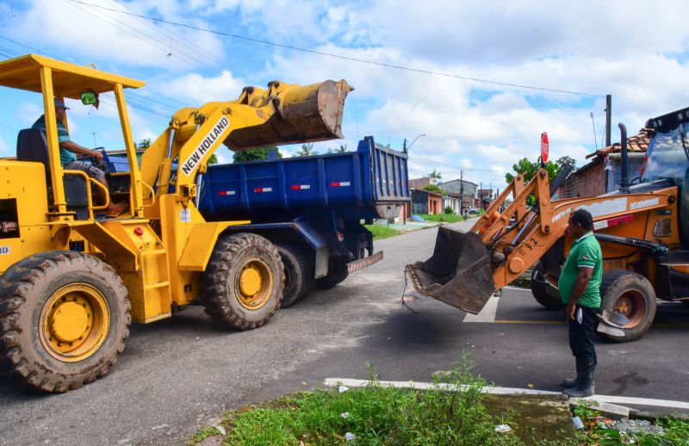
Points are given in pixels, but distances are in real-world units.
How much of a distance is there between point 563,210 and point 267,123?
4696mm

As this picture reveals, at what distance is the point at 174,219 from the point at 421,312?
3.85 m

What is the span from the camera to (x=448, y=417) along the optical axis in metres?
3.36

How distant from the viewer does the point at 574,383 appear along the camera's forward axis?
449 centimetres

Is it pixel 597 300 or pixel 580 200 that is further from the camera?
pixel 580 200

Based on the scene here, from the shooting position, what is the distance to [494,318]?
7.30 m

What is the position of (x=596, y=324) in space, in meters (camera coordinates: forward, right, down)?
(5.95, 2.96, 1.19)

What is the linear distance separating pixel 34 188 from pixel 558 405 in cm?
508

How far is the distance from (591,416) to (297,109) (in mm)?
5793

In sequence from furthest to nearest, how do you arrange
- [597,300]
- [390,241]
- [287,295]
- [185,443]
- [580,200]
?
1. [390,241]
2. [287,295]
3. [580,200]
4. [597,300]
5. [185,443]

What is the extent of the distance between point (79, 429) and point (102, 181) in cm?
277

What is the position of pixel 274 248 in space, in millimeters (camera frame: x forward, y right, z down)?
(7297, -1012, 366)

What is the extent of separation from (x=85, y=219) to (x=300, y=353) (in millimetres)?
2712

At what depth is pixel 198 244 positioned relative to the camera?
643 centimetres

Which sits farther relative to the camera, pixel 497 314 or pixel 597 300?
pixel 497 314

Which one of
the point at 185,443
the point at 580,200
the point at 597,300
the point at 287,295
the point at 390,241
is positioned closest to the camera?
the point at 185,443

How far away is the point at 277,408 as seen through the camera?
4.11 meters

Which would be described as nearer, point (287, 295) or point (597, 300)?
point (597, 300)

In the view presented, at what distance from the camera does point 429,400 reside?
359 centimetres

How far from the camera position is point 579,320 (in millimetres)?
4344

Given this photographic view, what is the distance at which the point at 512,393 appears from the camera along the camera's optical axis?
14.4 ft

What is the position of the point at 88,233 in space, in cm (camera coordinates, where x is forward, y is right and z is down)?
(546, -277, 12)

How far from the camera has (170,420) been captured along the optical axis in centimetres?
399
